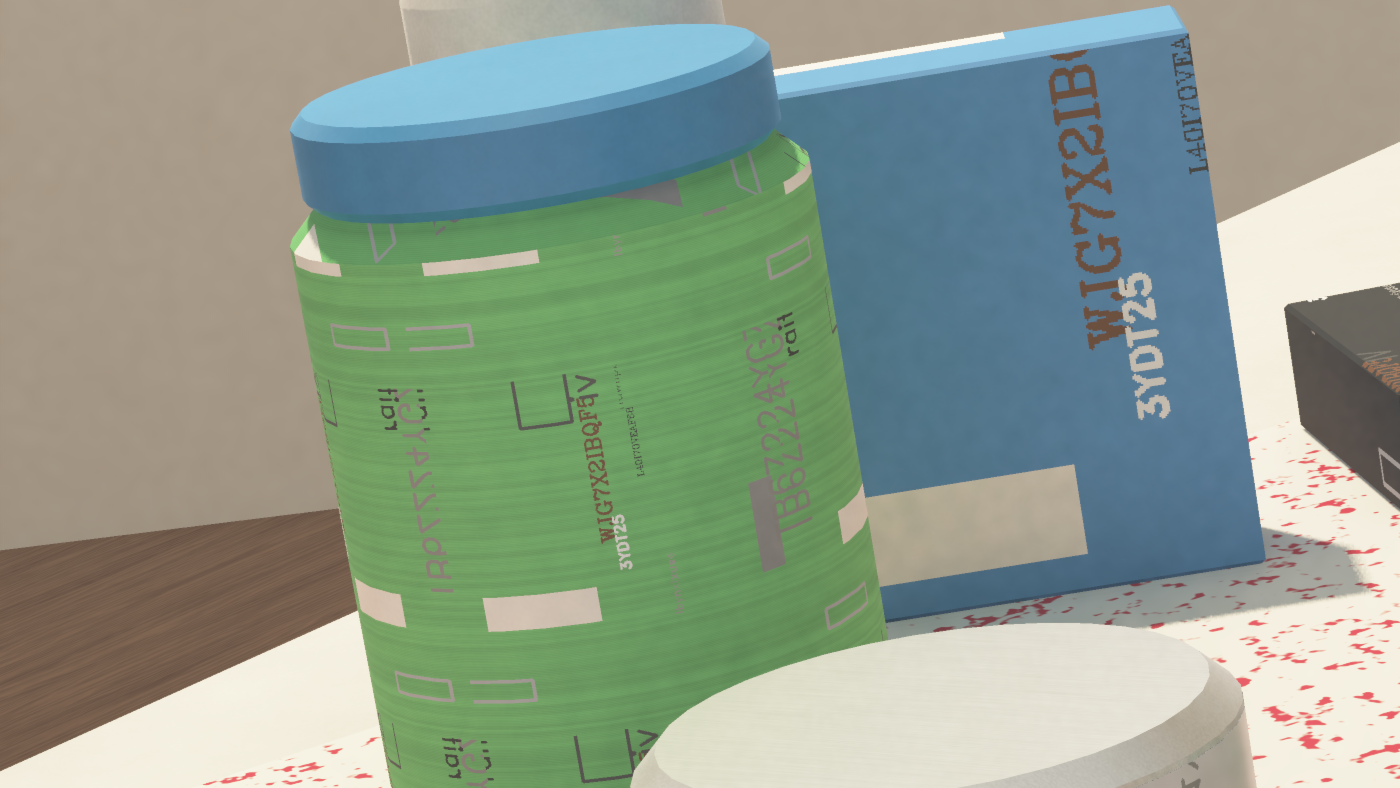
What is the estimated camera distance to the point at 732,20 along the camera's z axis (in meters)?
4.04

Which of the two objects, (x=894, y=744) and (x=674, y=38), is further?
(x=674, y=38)

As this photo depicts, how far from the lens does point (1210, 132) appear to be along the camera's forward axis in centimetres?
400.4

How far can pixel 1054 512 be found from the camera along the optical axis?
0.88 metres

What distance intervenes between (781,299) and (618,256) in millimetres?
31

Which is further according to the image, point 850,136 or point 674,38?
point 850,136

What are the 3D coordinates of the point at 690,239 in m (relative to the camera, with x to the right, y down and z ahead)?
(-0.001, -0.023, 0.762)

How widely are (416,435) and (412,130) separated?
4.6 centimetres

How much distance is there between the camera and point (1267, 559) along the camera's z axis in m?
0.88

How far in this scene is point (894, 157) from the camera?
0.86m

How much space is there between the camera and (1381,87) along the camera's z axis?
3.97m

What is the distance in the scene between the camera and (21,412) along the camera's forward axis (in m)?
4.22

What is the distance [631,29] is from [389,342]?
0.265ft

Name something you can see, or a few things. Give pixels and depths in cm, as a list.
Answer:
- jar [577,396]: 76.1 cm

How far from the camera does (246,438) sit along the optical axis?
4.19 metres

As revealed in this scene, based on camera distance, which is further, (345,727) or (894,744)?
(345,727)

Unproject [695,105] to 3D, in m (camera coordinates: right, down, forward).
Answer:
(-0.001, -0.043, 0.765)

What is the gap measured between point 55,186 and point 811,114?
335.2 centimetres
